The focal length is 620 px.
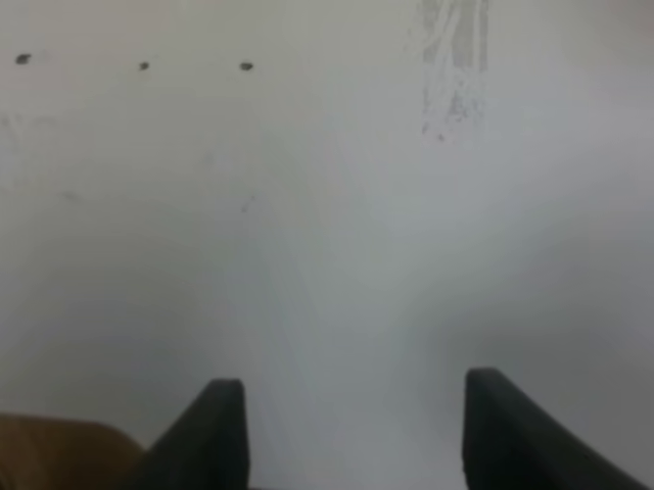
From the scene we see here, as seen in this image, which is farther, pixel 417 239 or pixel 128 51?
pixel 128 51

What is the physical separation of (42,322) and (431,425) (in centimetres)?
22.2

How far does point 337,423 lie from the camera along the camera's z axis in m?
0.323

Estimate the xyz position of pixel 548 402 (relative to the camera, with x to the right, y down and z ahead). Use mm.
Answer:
(112, 80, 321)

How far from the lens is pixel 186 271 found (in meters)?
0.363

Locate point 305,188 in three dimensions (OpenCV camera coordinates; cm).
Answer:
(-1.5, -3.5, 38.0)

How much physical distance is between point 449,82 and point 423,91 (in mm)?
18

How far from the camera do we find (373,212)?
37.0cm

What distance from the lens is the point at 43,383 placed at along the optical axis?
13.39 inches

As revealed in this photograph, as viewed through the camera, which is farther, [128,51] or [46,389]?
[128,51]

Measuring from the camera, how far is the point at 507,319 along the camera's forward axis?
1.115ft

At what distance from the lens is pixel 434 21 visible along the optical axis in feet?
1.390

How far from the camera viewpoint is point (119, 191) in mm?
386

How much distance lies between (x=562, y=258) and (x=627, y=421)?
91 mm

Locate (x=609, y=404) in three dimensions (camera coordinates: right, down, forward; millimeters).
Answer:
(142, 81, 319)

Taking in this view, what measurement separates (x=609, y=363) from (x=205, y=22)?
0.335 m

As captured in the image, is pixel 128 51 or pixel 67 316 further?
pixel 128 51

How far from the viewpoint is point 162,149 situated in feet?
1.300

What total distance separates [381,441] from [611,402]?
0.118 meters

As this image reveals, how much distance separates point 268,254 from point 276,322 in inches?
1.63

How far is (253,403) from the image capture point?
0.329 metres
